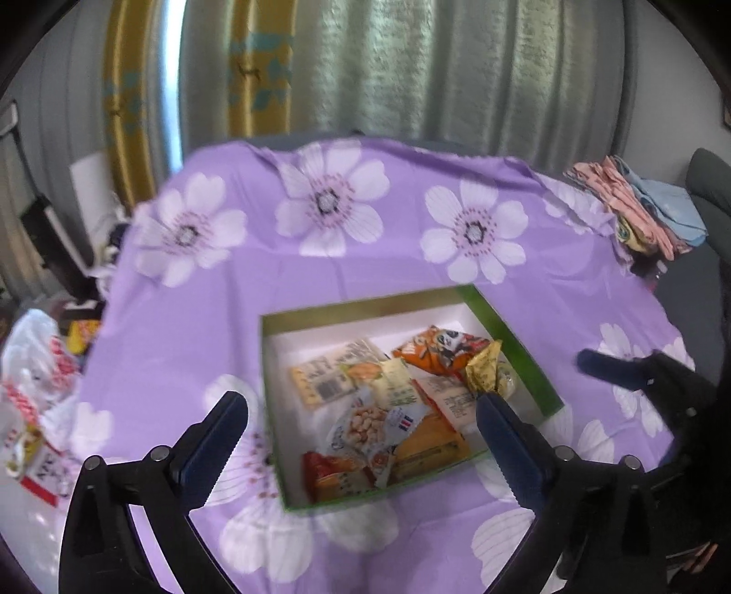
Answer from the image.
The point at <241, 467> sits 0.228 metres from the camera.
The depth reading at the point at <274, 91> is 0.662 metres.
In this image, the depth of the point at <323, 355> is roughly 0.321 metres.
